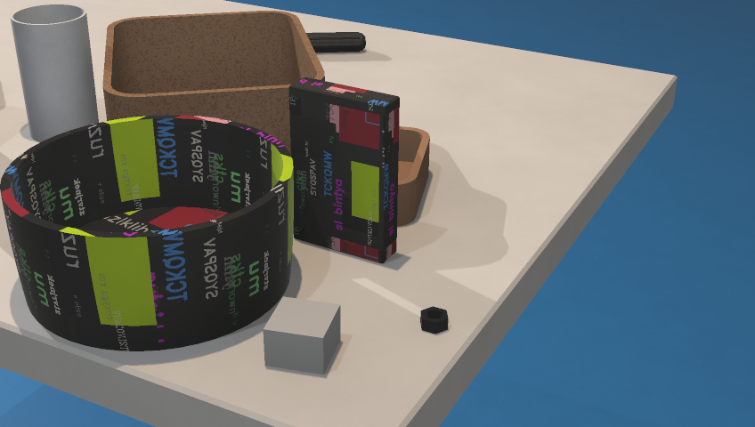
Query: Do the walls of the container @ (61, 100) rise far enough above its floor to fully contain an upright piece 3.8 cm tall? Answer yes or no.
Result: Yes.
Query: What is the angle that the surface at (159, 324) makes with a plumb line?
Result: 5 deg.
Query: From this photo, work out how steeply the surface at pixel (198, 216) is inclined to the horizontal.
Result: 0 deg.
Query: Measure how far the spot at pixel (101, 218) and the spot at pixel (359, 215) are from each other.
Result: 15.1 cm.
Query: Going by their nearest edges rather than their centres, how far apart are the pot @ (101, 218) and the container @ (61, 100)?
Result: 12.5 cm.
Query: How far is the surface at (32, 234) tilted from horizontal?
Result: 90 deg.
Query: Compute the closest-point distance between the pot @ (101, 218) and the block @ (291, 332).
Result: 1.6 cm.
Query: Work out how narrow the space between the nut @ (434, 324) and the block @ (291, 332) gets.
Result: 4.0 cm.
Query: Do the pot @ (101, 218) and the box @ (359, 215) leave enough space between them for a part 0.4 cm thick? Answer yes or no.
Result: Yes.
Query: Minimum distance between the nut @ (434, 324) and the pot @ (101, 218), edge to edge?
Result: 7.3 cm.
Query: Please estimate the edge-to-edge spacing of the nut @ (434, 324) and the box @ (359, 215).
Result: 5.7 cm.
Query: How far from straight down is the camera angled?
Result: 62 deg.
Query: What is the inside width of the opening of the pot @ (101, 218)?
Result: 13.4 cm.
